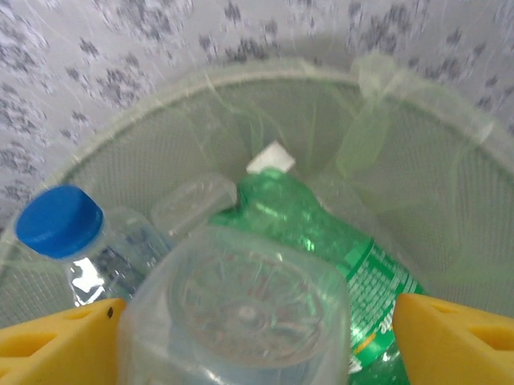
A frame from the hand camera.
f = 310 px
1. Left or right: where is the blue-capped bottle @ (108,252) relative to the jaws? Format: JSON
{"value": "left"}
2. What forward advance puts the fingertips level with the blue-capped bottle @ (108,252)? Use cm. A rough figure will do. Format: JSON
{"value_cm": 7}
